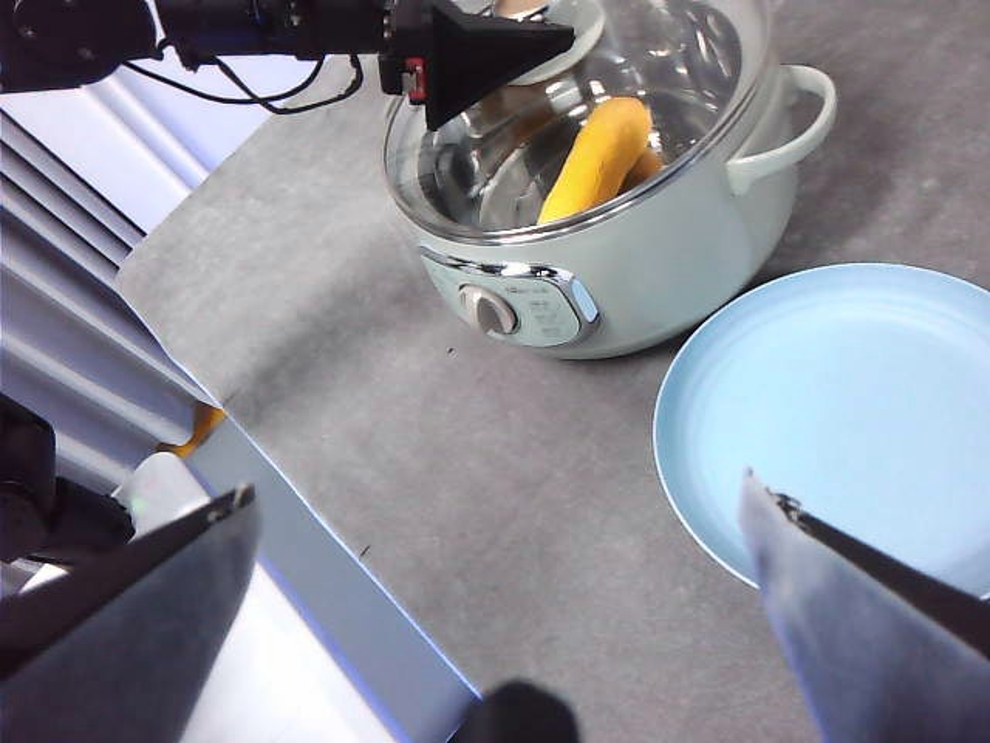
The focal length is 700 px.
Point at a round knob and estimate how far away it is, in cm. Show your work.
Position in the image: (489, 313)
Edge pixels: (460, 294), (515, 329)
Size in the image = sqrt((515 - 460)**2 + (329 - 294)**2) = 65 px
Physical size ~ 3.8 cm
Distance = focal length * physical size / size in the image = 700 * 3.8 / 65 = 40.9 cm
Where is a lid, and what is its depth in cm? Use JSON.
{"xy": [472, 178], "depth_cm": 48.8}
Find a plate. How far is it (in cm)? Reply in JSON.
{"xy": [837, 380], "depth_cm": 38.7}
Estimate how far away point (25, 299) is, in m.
1.336
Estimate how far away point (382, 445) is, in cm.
50.2
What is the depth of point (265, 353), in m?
0.608
